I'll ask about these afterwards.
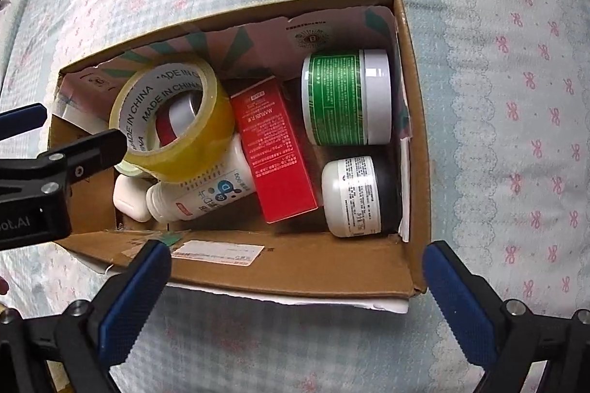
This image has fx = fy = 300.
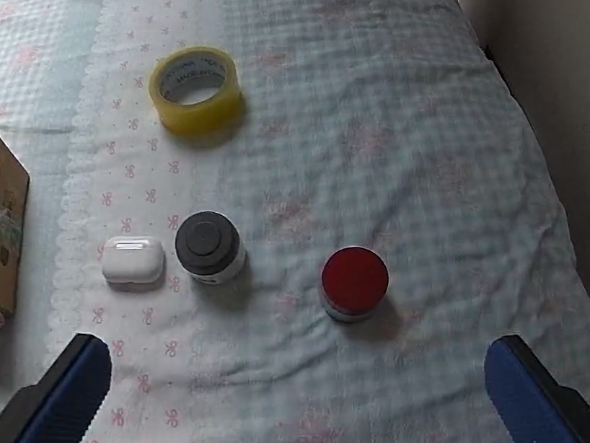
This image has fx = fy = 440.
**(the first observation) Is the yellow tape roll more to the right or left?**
Left

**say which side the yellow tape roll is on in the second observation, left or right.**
Left

